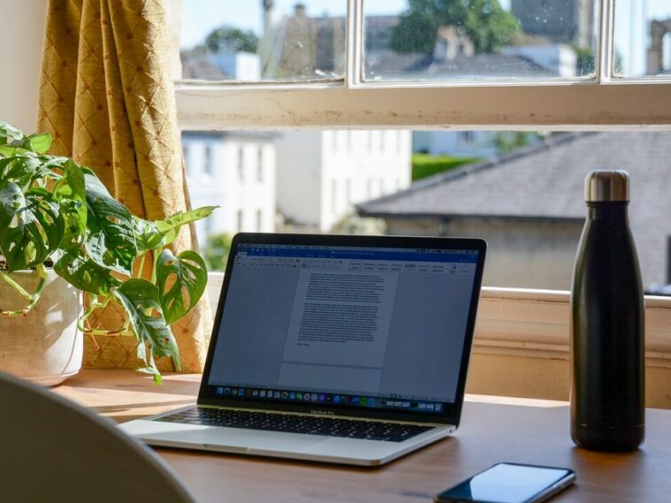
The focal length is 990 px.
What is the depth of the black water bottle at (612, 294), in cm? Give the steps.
Edges: (607, 170), (607, 451)
True size ≈ 27.1 cm
Size in the image = 451 - 170 = 281 px
Distance from the camera = focal length * true size / size in the image = 990 * 27.1 / 281 = 95.5 cm
